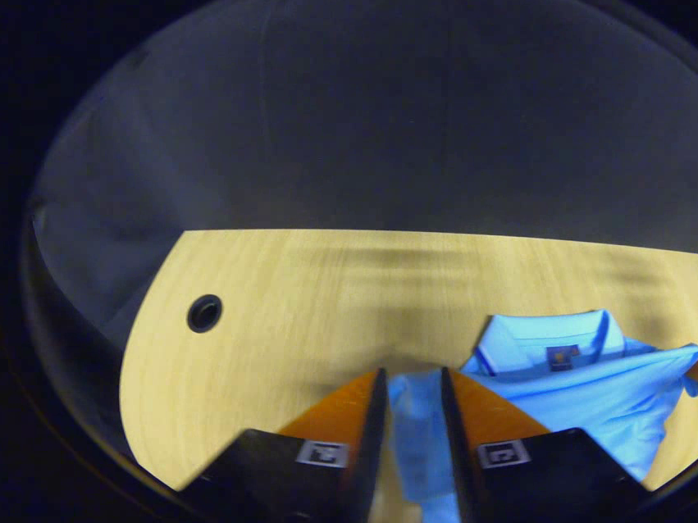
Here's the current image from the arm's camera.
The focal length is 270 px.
Input: Checking: how far is the blue shirt at (x=587, y=392) from my camera right now? No need to be exact. Not visible? Then just say None.
Output: around 5 in
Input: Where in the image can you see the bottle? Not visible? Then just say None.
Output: None
Input: Where in the image can you see the collar? Not visible? Then just say None.
Output: (x=546, y=330)
Input: Can you see the table?
Output: yes
